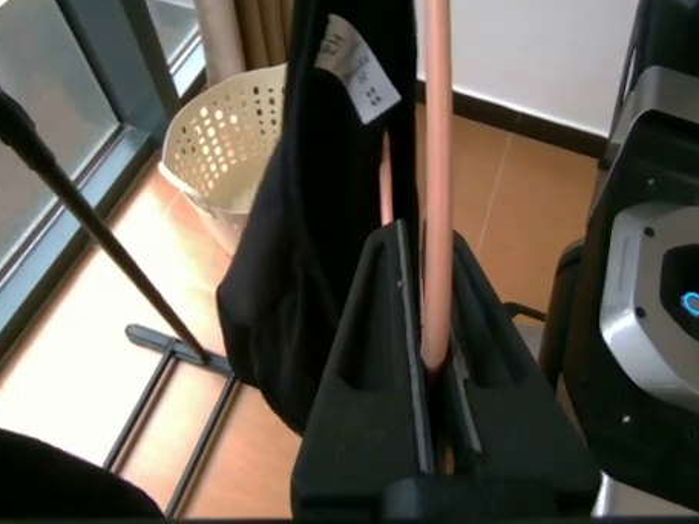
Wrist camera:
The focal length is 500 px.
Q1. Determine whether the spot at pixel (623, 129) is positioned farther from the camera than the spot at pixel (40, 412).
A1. No.

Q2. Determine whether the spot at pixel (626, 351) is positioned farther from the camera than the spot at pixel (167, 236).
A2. No.

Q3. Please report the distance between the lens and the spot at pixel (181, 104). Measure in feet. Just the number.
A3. 4.6

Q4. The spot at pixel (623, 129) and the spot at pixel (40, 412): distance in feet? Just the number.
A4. 4.1

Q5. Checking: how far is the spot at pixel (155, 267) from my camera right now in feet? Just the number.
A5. 4.3

